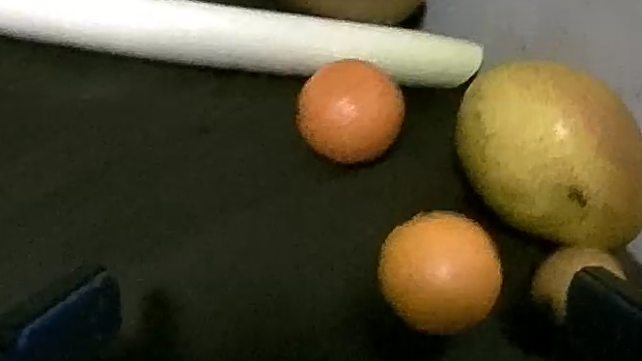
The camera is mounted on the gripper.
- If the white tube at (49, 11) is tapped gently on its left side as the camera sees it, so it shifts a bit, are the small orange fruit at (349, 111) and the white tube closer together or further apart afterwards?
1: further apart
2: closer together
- 2: closer together
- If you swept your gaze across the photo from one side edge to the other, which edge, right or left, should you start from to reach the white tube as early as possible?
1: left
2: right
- 1: left
